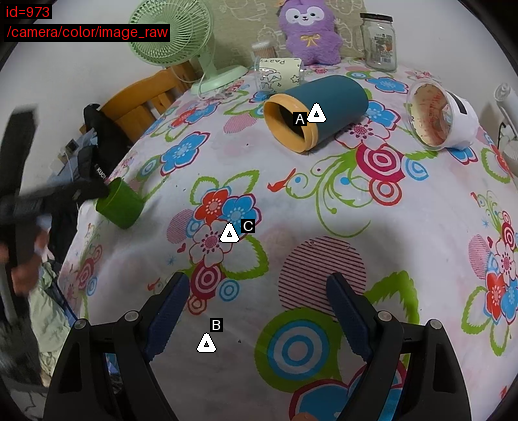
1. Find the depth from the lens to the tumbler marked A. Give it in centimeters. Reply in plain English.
From the viewpoint of this photo, the tumbler marked A is 14.6cm away.
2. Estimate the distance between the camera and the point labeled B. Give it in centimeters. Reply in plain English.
Seen from the camera, the point labeled B lies at a depth of 11.6cm.
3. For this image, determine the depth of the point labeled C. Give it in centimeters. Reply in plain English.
Looking through the camera, the point labeled C is about 16.1cm away.
